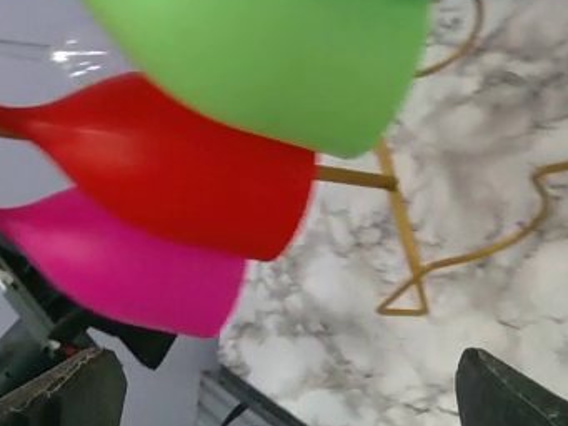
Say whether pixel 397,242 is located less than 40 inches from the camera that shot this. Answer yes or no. Yes
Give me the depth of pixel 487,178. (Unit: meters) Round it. Close to 0.44 meters.
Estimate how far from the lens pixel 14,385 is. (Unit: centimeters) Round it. It's 48 centimeters away.
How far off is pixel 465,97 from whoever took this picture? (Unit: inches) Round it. It's 18 inches away.
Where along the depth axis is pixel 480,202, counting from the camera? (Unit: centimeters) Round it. I'd estimate 44 centimeters.
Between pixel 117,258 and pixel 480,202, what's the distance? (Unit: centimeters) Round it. That's roughly 25 centimeters.
